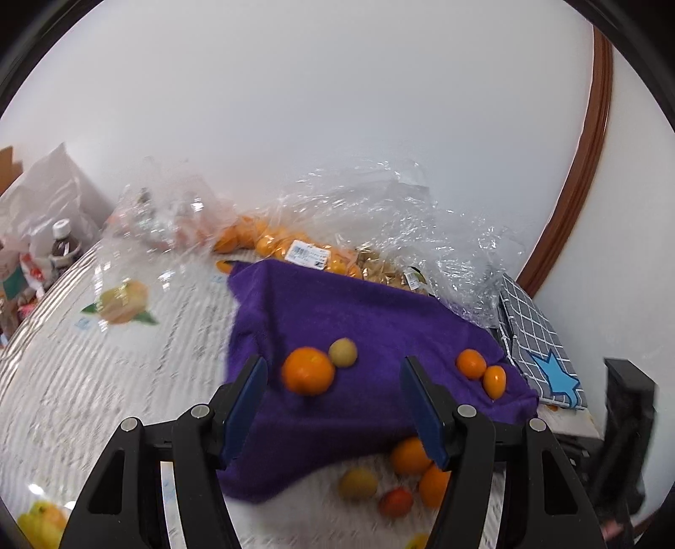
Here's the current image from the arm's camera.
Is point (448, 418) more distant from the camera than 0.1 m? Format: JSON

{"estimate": false}

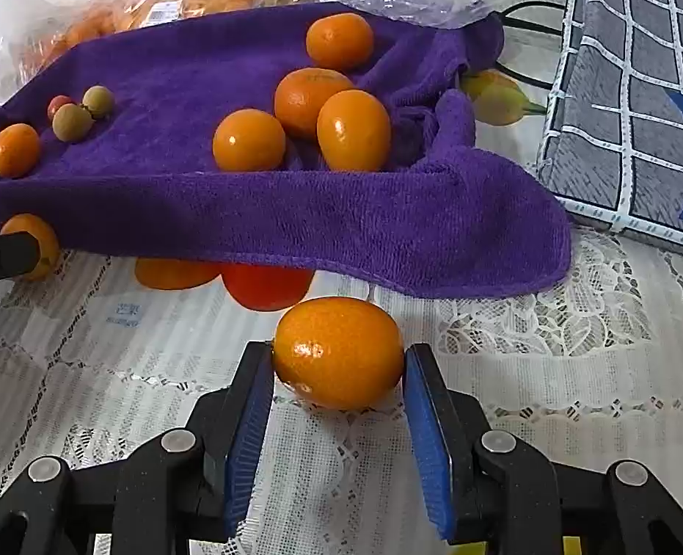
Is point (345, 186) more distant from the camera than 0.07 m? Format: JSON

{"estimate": true}

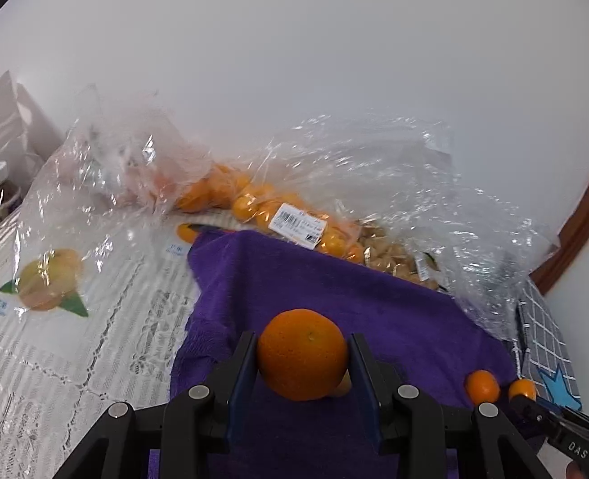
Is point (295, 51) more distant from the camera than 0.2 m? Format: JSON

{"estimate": true}

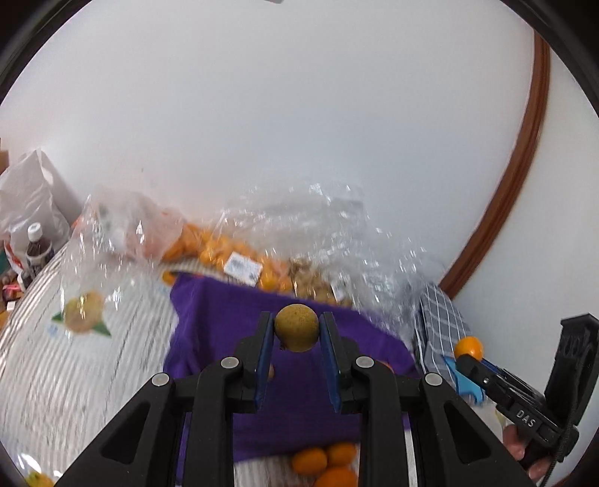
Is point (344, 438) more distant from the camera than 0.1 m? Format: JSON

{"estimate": true}

